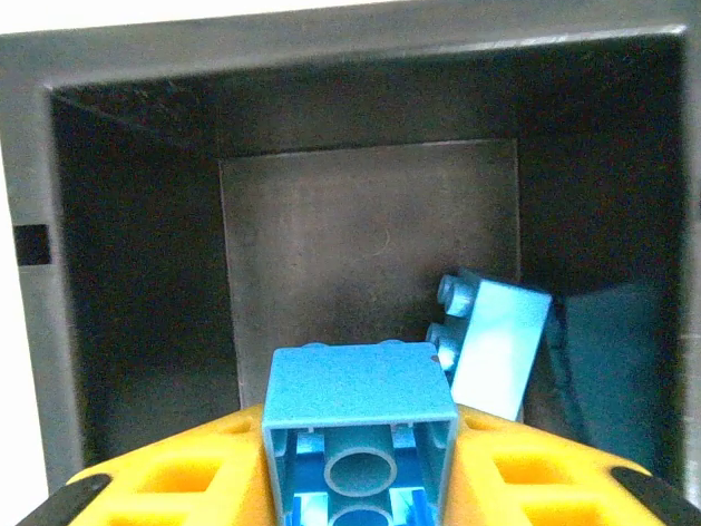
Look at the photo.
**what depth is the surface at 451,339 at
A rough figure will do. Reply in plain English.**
The picture puts the surface at 451,339 at a depth of 13 centimetres.

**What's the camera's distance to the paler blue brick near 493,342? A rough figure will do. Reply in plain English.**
The z-distance from the camera to the paler blue brick near 493,342 is 12 centimetres.

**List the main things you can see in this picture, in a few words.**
Two blue toy bricks, yellow gripper fingers, black bin

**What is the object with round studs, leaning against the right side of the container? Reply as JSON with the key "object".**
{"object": "toy building brick"}

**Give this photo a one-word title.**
Bricks

